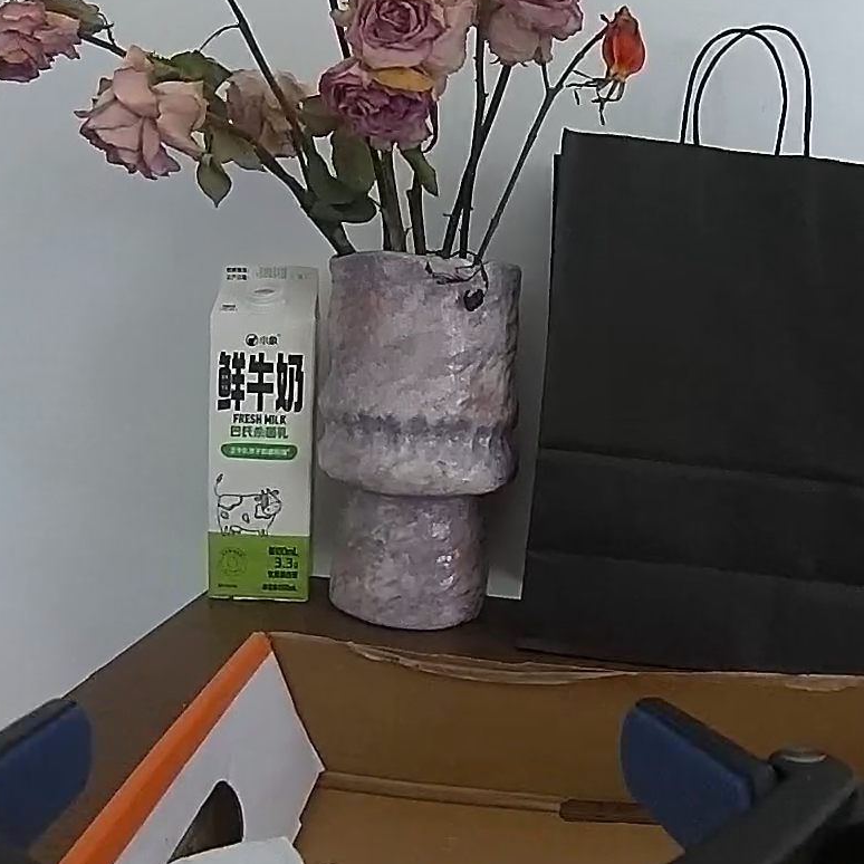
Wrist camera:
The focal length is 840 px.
With the open cardboard box at 587,703 as the goal, is the required motion of the black paper bag at 732,422 to the left or to the right in the image? Answer: left
Camera directions only: what left/right, up/down and forward/back move takes the open cardboard box at 587,703 to the milk carton at 260,434? Give it in cm. Positive means right and down and forward. Answer: -16.2, -12.9, +23.7
Given a 10cm finger opening, is the milk carton at 260,434 too wide? True or false? Answer: false
On the screen, which way vertically is the open cardboard box at 587,703 from the black paper bag at 732,422? Up or down? Answer: down
